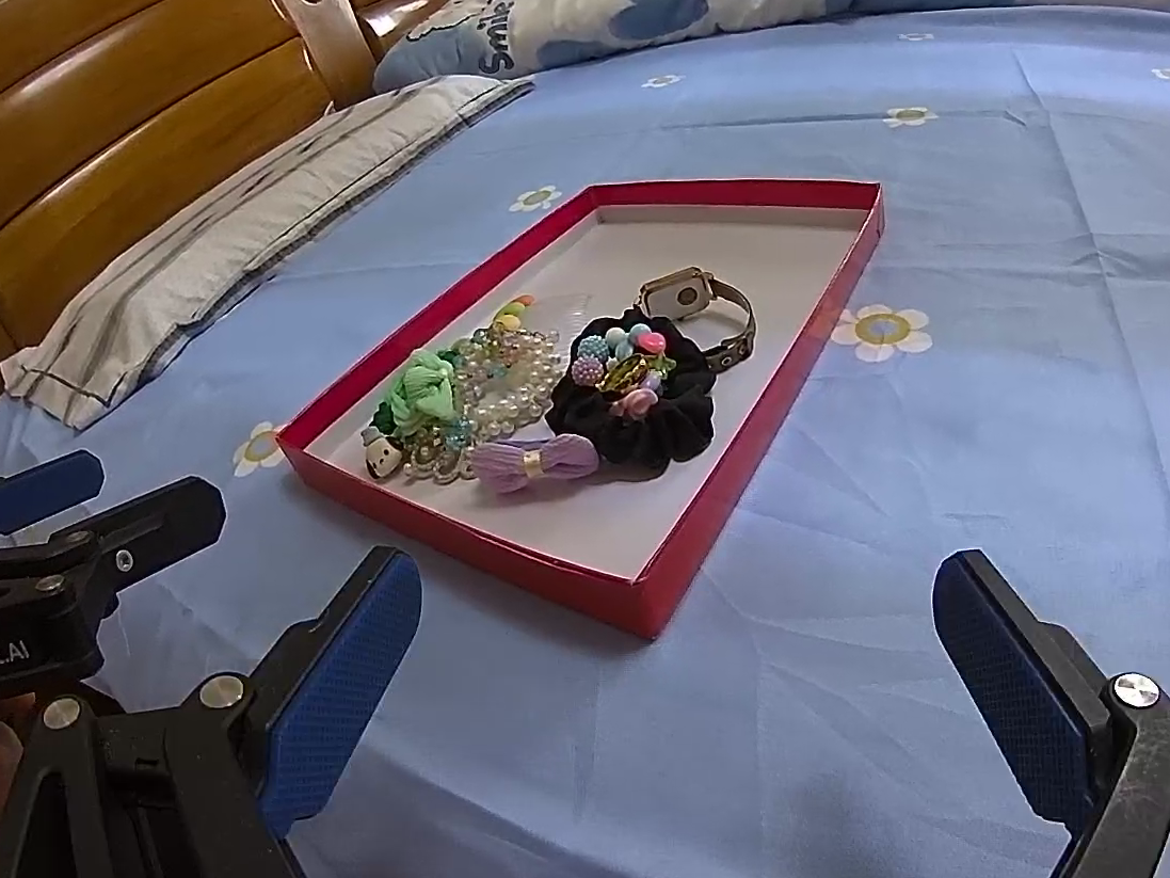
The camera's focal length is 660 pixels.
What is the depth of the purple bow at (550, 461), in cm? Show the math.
True size ~ 4.8 cm
Edges: (473, 470), (597, 456)
Size in pixels = sqrt((597 - 473)**2 + (470 - 456)**2) = 125 px
Depth = focal length * true size / size in pixels = 660 * 4.8 / 125 = 25.3 cm
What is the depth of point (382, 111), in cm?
76.6
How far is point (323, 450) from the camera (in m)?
0.29
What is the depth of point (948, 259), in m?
0.32
